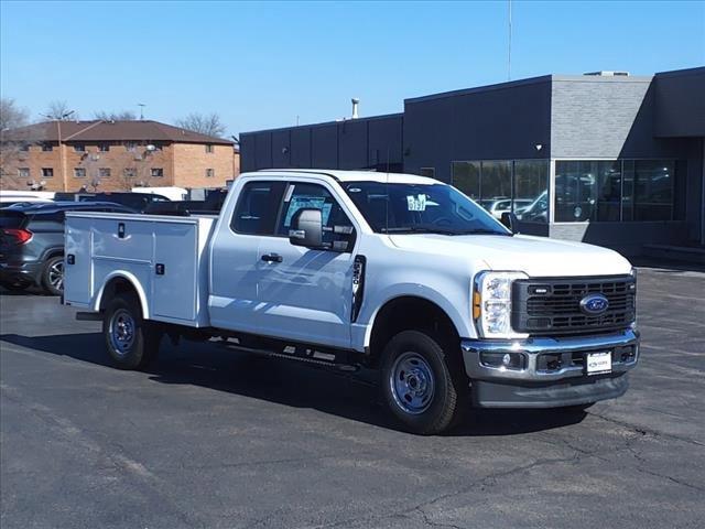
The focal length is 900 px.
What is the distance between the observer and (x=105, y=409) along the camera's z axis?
8.28m

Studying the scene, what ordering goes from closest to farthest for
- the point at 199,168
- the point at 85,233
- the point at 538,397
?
the point at 538,397
the point at 85,233
the point at 199,168

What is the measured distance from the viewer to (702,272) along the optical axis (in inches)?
850

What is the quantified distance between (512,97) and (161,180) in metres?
51.8

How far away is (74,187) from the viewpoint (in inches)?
3004

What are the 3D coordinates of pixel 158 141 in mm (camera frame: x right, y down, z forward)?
(-15968, -10088, 73688)

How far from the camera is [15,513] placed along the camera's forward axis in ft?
18.4

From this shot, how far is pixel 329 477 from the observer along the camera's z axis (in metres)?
6.12

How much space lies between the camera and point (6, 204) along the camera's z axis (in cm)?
2475

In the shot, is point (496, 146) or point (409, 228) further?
point (496, 146)

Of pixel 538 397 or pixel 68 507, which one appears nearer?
pixel 68 507

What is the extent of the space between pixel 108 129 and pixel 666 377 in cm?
7320

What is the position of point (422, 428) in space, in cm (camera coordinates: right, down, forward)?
(56, 130, 714)

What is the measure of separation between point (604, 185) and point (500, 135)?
11.8ft

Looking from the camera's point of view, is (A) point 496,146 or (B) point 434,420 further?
(A) point 496,146

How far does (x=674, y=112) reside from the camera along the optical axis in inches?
1011

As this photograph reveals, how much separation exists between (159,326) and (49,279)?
888 cm

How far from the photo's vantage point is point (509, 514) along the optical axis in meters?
5.37

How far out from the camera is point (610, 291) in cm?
713

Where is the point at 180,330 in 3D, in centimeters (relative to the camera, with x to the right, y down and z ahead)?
(-189, 72, 981)

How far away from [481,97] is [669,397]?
2115 cm

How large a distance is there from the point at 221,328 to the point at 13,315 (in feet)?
25.1

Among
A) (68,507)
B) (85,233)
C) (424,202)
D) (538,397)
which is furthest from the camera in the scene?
(85,233)
